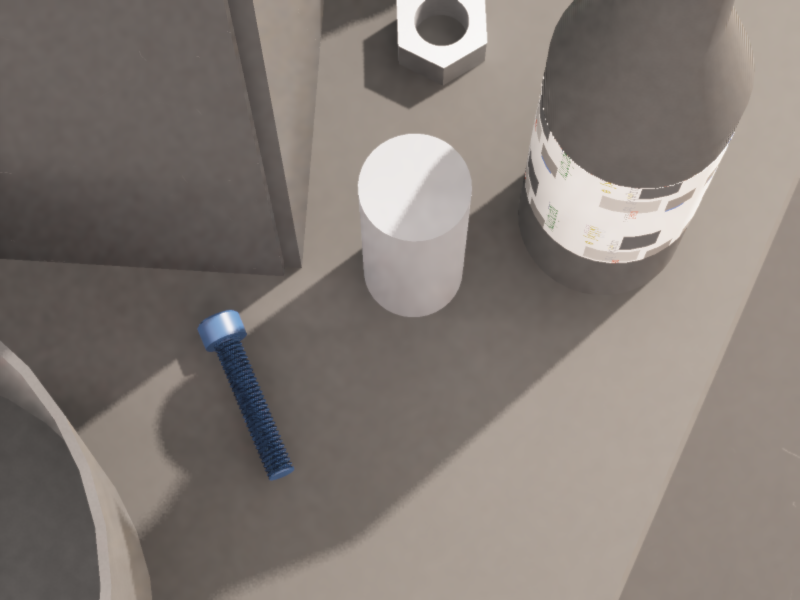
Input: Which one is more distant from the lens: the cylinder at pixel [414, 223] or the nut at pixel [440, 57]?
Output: the nut
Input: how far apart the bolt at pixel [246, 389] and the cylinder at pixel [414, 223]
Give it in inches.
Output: about 4.0 inches
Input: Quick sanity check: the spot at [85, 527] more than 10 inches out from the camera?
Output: yes
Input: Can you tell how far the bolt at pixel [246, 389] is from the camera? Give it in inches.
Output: about 24.6 inches
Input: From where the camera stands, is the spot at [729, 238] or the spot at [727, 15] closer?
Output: the spot at [727, 15]
